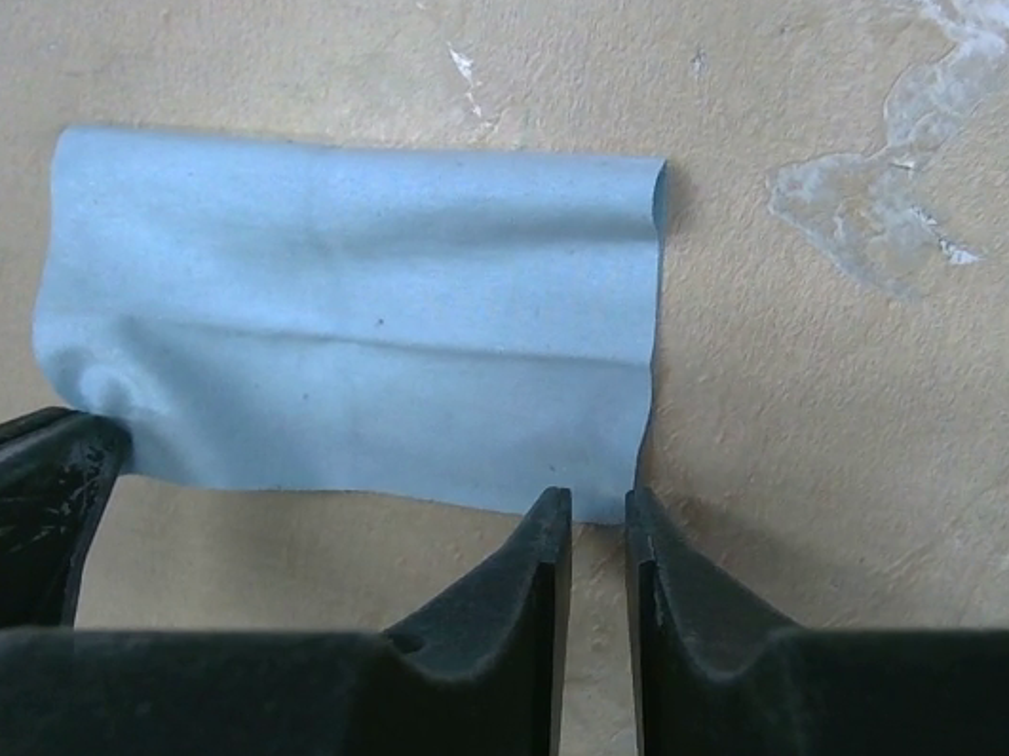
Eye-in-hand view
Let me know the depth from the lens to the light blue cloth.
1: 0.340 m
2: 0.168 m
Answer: 2
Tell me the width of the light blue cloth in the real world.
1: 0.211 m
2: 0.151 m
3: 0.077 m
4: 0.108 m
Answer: 3
